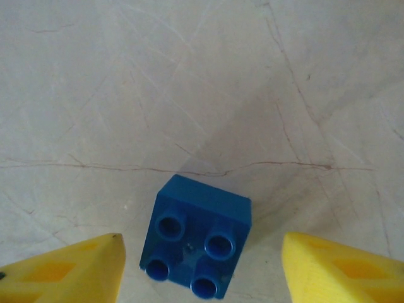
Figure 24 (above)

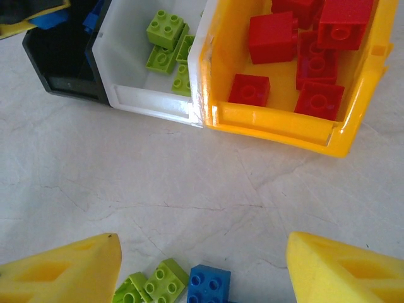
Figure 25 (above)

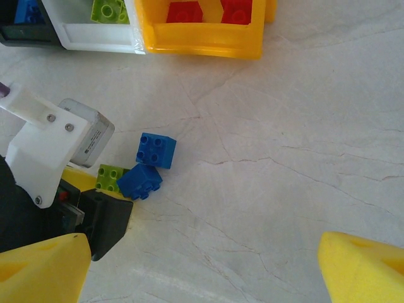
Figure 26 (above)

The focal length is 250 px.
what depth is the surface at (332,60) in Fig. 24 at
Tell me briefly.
Somewhere near 0.079m.
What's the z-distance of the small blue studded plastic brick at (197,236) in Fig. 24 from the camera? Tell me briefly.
Maybe 0.082m.
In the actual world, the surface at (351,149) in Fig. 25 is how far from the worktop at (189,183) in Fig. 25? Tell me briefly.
Looks like 0.152m.
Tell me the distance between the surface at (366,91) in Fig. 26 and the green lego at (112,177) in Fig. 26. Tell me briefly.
I get 0.250m.
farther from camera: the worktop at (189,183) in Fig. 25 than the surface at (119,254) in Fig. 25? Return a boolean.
true
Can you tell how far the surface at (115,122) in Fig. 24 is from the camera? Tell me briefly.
0.097m or so.
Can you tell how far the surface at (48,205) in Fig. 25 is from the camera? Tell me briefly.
Roughly 0.326m.
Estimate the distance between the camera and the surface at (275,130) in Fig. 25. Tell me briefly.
0.203m, roughly.
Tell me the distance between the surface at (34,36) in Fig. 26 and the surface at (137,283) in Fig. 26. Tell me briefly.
~0.321m
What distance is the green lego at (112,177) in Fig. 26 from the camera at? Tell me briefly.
About 0.256m.
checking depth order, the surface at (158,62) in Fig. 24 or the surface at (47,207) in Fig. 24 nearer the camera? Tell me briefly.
The surface at (158,62) in Fig. 24 sits closer.
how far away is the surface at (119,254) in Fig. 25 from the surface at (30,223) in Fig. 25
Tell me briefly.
Roughly 0.315m in a straight line.
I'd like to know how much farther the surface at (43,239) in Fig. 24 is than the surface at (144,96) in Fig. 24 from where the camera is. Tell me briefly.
Roughly 0.025m farther from the camera.
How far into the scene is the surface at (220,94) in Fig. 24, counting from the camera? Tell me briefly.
About 0.087m from the camera.
